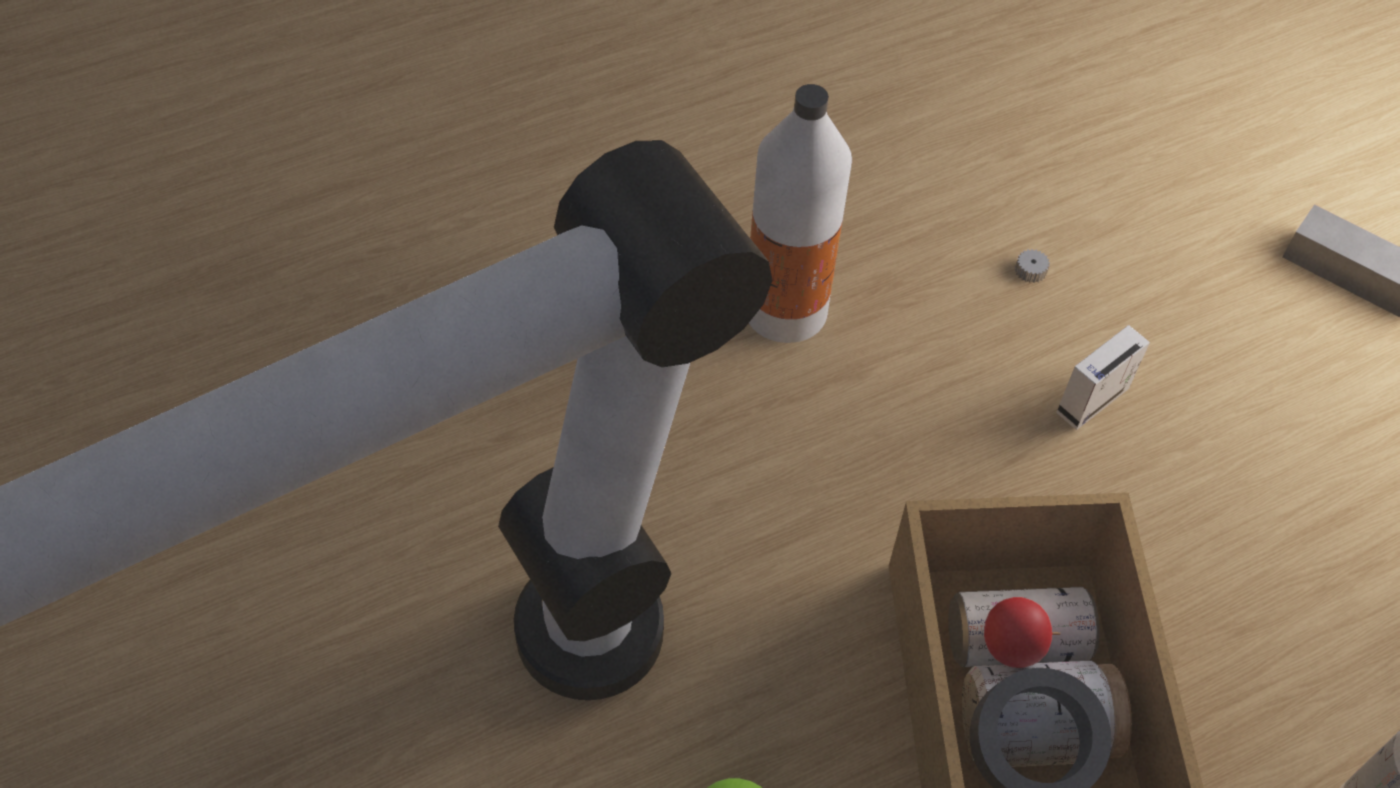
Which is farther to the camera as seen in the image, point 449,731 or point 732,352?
point 732,352

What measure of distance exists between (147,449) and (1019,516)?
2.506 feet

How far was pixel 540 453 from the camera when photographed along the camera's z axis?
4.975 ft

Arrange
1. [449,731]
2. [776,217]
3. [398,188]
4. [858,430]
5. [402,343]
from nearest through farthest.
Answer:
1. [402,343]
2. [449,731]
3. [776,217]
4. [858,430]
5. [398,188]

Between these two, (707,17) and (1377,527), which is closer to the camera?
(1377,527)

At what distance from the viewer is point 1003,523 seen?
1.38m

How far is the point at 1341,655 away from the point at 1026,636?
346 mm

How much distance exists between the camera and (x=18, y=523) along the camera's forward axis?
3.004 feet

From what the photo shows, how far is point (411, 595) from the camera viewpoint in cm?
142.5

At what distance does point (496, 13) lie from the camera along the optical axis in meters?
1.87

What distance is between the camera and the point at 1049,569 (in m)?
1.46

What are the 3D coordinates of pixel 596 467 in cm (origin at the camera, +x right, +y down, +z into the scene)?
(-7.6, 5.4, 113.5)

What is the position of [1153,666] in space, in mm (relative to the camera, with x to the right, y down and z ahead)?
(381, 229, 1292)

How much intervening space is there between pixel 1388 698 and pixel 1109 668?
0.936ft

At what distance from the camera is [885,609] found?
56.32 inches

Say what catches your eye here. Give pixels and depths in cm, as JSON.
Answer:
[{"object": "box", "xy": [1102, 377], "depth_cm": 148.8}]

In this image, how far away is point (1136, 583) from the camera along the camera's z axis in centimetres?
132.7

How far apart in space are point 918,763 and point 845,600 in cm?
16.8
